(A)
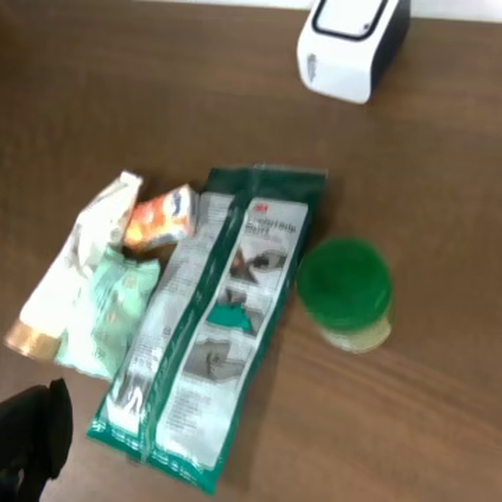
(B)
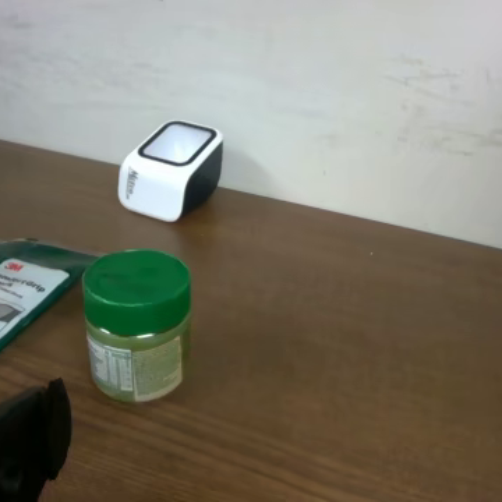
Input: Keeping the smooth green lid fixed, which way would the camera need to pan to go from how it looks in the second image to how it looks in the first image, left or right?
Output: left
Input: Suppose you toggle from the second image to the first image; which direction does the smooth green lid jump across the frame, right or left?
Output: right
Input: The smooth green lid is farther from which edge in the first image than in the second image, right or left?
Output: left
